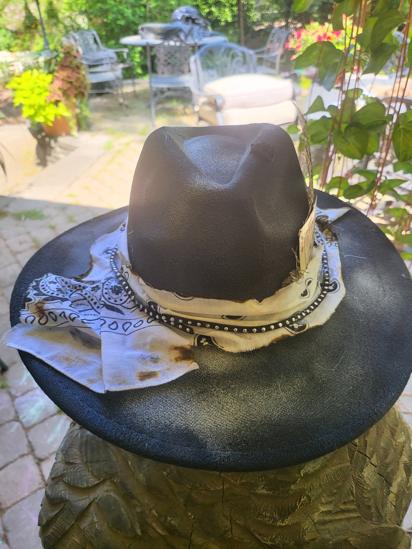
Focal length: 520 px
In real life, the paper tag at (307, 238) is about 0.069 m long.
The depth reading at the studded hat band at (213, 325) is 0.473 m.
